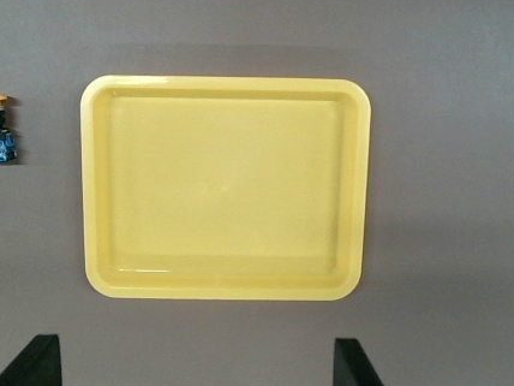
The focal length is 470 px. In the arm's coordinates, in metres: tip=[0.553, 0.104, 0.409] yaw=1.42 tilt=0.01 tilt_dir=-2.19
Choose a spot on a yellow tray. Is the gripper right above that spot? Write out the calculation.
Yellow tray: pixel (93, 191)
Spot straight below the gripper: (223, 191)
Gap right in the image ≈ -0.152 m
Gap up in the image ≈ 0.004 m
Image right, in the arm's axes = (cos(yaw), sin(yaw)) = (cos(1.42), sin(1.42)) = (0.150, 0.989)
Image up, in the arm's axes = (-sin(yaw), cos(yaw)) = (-0.989, 0.150)
Move = gap right · image right + gap up · image up = -0.152 · (0.150, 0.989) + 0.004 · (-0.989, 0.150) = (-0.027, -0.150) m
Goal = tip + move = (0.553, 0.104) + (-0.027, -0.150) = (0.526, -0.046) m
Length of the move = √((-0.027)² + (-0.150)²) = 0.152 m
Lined up (within 0.02 m)? 0.152 ≥ 0.02, so no
